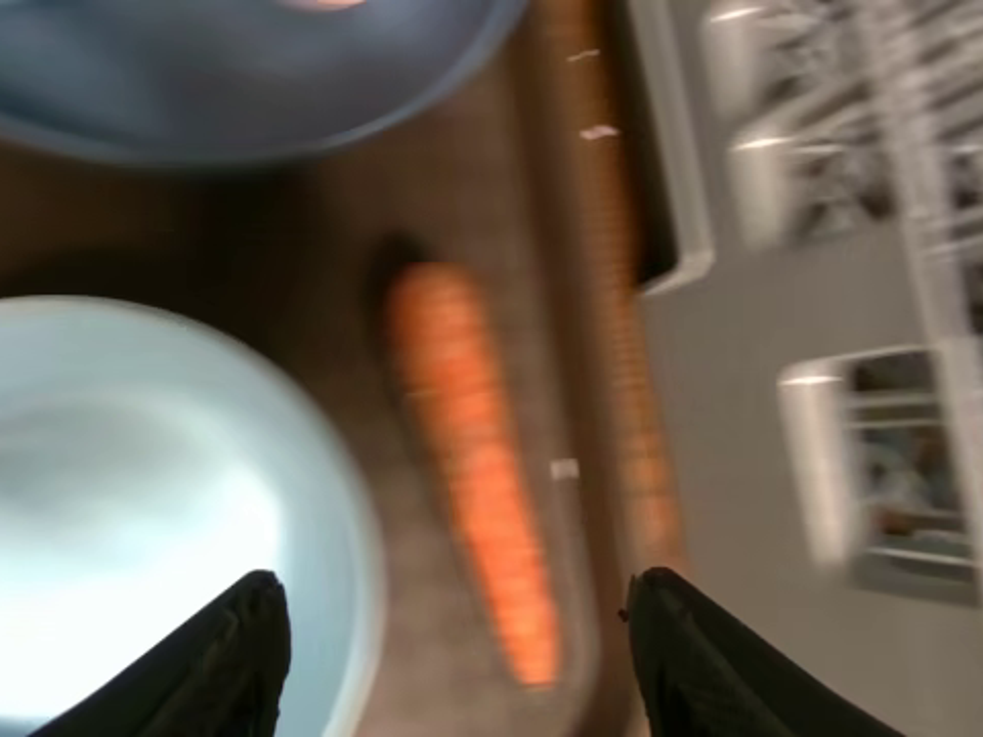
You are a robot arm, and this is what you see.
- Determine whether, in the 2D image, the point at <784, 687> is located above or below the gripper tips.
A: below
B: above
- A
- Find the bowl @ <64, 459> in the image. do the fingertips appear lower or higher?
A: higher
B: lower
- B
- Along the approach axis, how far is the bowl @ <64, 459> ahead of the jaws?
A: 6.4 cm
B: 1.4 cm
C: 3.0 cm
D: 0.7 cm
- A
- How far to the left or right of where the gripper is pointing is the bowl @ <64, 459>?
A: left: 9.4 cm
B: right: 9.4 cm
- A
